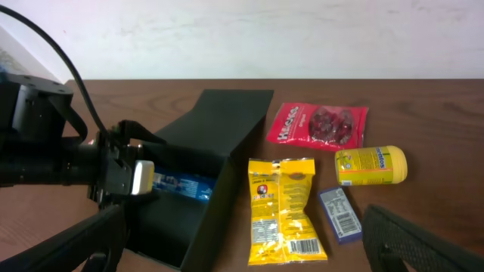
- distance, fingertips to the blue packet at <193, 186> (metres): 0.357
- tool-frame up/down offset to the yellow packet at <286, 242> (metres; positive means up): -0.210
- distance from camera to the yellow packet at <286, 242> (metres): 0.344
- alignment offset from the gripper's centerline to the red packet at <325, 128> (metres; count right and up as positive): (0.152, -0.101)
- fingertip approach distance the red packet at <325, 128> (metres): 0.337
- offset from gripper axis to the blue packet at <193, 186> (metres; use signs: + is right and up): (-0.083, -0.194)
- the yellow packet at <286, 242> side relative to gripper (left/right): right
